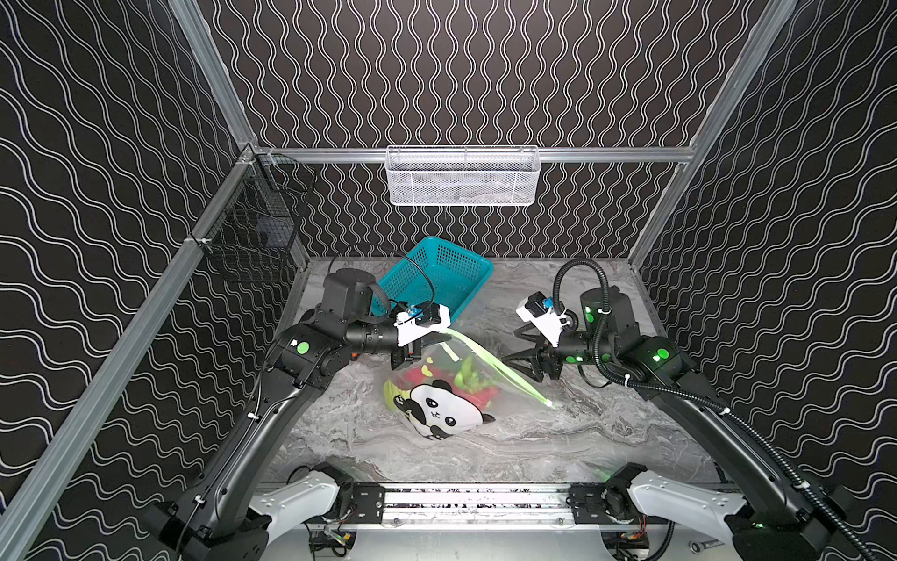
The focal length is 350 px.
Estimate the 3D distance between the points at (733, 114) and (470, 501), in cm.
110.2
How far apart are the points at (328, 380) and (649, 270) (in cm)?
113.7
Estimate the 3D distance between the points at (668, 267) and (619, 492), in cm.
71.9
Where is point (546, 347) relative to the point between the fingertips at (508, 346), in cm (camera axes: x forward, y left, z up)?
-8.6, -5.1, 1.2
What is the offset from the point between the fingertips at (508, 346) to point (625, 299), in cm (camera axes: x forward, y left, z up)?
-16.5, -14.6, 9.3
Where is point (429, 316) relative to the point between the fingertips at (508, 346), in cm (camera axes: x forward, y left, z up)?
-19.3, 14.1, 7.0
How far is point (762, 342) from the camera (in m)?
0.747
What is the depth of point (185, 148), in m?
0.719
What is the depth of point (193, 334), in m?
0.746
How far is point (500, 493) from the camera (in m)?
0.784
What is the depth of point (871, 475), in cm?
54.0
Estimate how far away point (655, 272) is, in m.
1.151
